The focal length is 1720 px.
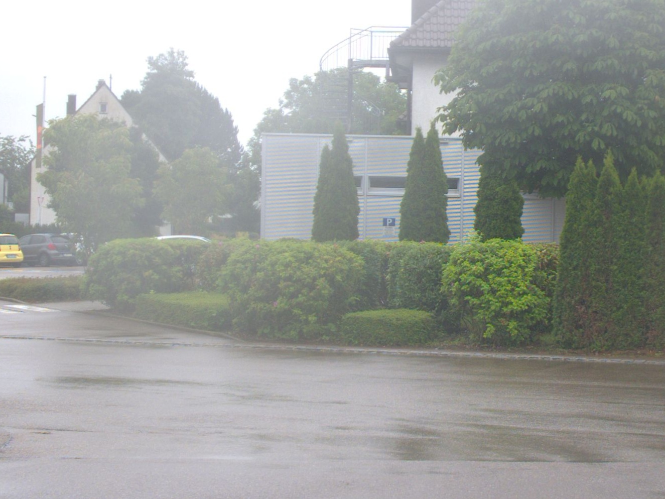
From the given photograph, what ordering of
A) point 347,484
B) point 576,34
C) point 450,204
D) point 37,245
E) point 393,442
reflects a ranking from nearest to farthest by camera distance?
1. point 347,484
2. point 393,442
3. point 576,34
4. point 450,204
5. point 37,245

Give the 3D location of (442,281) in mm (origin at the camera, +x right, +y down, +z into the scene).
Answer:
(1871, 538, 29275)

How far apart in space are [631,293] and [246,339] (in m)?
6.61

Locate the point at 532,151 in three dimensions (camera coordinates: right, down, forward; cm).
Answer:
(366, -178, 3145)

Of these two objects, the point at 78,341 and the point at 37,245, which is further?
the point at 37,245

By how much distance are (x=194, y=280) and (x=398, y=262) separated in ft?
13.6

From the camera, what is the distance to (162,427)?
15.0 m

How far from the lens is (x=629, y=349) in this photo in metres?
26.7

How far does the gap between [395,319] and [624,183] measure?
4.30 meters

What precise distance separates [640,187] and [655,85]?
5.03m

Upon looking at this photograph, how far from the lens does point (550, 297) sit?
2734 centimetres

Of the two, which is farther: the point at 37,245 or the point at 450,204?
the point at 37,245

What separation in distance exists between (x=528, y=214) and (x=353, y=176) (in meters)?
4.14

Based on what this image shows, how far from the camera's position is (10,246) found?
73646 millimetres

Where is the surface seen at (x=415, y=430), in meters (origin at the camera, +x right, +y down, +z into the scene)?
(0.72, 1.57, 14.95)

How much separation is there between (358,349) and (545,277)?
3192 mm

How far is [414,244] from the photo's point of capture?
1388 inches

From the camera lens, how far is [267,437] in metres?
13.9

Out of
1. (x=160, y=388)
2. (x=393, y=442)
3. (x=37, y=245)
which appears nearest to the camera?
(x=393, y=442)

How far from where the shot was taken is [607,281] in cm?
2672

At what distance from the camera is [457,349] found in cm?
2749

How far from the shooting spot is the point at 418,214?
40.0 meters
